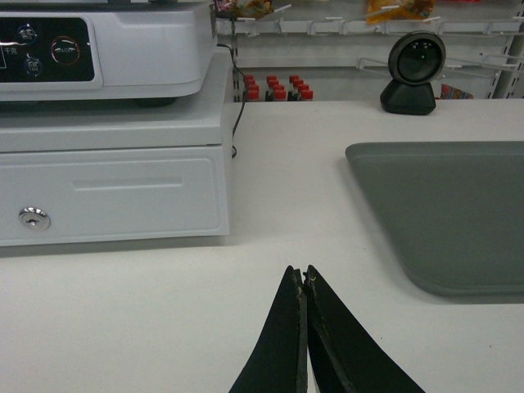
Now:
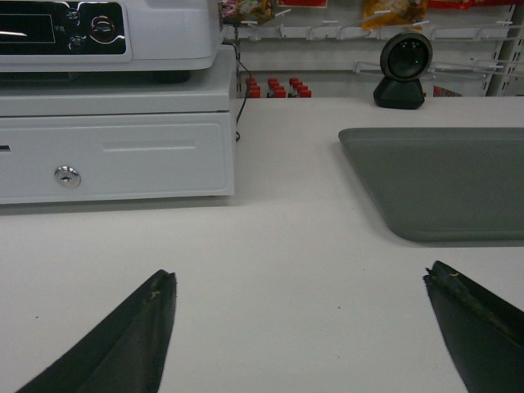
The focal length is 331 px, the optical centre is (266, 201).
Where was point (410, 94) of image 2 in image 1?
[421, 99]
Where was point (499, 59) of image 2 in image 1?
[510, 54]
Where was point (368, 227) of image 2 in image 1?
[384, 274]
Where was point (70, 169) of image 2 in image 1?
[36, 211]
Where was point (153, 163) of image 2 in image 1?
[134, 203]
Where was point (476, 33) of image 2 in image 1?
[487, 27]
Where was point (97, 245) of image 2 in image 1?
[68, 302]
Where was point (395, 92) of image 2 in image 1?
[404, 97]
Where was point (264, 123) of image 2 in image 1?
[263, 133]
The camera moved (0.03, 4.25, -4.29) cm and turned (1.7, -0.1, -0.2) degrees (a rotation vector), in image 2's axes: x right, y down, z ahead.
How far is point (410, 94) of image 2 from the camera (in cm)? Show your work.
In image 1: (421, 99)
Lens distortion: small
Without the rotation = (421, 99) rotated by (-1.7, 0.1, 0.2) degrees = (421, 110)
Shift in y = 110 − 94 = 16 px
Pixels from centre = 110 − 201 = -91 px
Depth = (focal length × move down − pixels from centre × move ahead) / shift = (331 × 4.25 − (-91) × (-4.29)) / 16 = (1406.75 − 390.39) / 16 = 1016.36 / 16 = 63.5 cm
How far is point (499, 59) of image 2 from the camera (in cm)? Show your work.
In image 1: (510, 54)
Lens distortion: small
Without the rotation = (510, 54) rotated by (-1.7, 0.1, 0.2) degrees = (508, 66)
Shift in x = 508 − 499 = 9 px, too small to triangulate
Depth ≈ 116.9 cm
